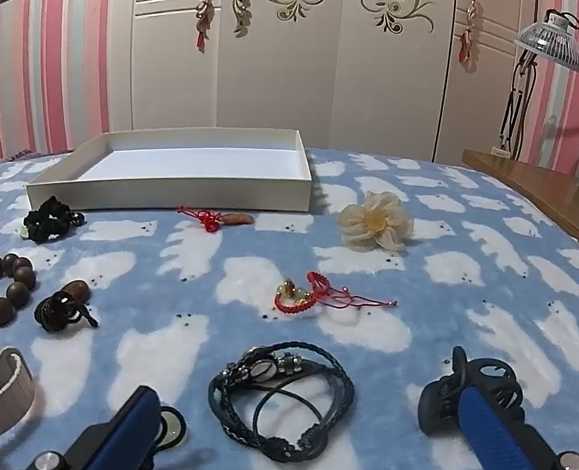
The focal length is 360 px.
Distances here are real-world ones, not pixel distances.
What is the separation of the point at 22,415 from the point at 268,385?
5.50 inches

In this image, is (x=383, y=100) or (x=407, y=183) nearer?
(x=407, y=183)

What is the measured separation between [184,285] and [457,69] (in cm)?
129.5

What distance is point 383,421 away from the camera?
157mm

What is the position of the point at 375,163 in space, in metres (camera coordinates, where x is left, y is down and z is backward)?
(-0.131, -0.114, -0.543)

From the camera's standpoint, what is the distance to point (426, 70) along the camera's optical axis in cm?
113.8

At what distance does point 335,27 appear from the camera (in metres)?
1.080

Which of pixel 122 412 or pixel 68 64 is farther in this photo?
pixel 68 64

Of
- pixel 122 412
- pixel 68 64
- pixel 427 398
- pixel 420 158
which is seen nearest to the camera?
pixel 122 412

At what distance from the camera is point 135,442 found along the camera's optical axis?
0.081 m

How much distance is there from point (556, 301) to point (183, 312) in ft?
1.004

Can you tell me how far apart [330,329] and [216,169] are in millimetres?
320

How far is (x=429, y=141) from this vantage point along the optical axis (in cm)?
125.5

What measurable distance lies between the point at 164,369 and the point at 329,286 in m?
0.126

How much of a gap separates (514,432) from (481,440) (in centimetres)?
1.6

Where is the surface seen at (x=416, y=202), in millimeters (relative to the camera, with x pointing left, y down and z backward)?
(-150, -41, -410)

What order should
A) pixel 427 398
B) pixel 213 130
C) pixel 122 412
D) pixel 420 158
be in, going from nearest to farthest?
pixel 122 412
pixel 427 398
pixel 213 130
pixel 420 158

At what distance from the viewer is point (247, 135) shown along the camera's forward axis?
0.556 m

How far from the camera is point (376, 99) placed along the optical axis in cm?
119.3

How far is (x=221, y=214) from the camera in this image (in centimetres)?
35.6

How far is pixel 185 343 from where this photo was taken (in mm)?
199

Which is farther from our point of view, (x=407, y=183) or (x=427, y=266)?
(x=407, y=183)

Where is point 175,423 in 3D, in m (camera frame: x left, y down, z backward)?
(0.056, 0.088, -0.148)
